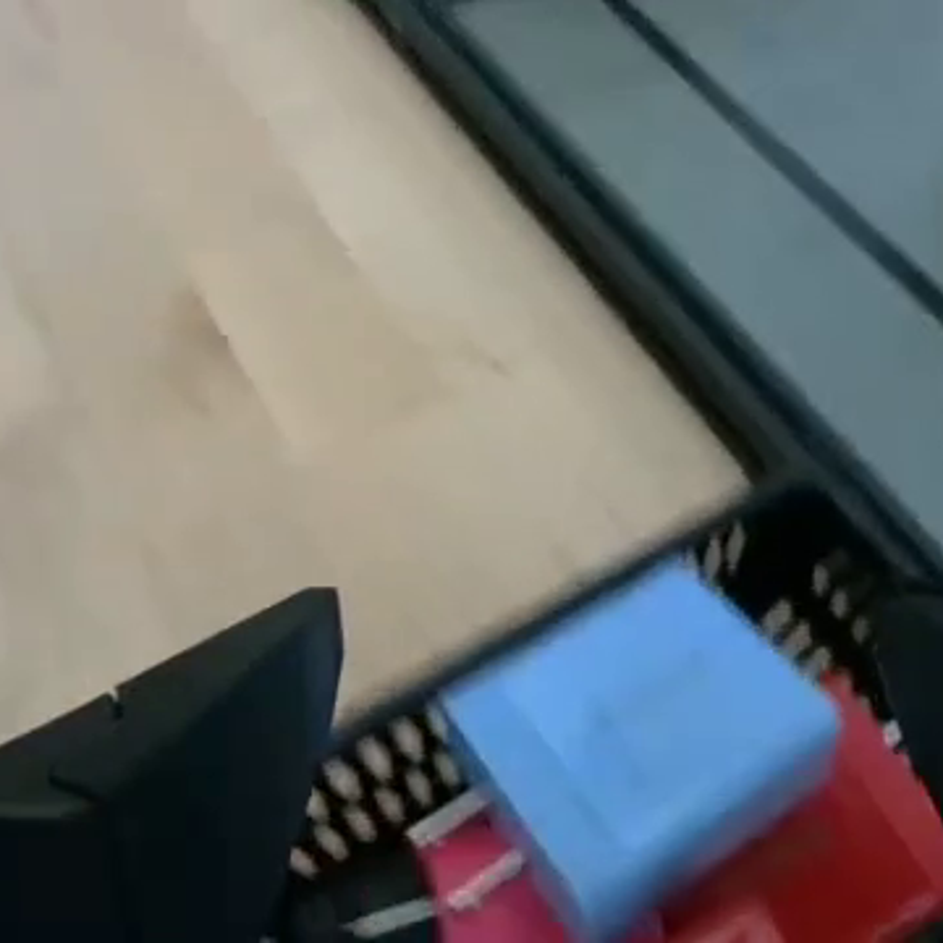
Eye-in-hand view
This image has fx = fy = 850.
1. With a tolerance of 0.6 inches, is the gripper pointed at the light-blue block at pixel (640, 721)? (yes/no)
no
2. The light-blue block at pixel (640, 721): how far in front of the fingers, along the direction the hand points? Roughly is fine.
around 1 inch
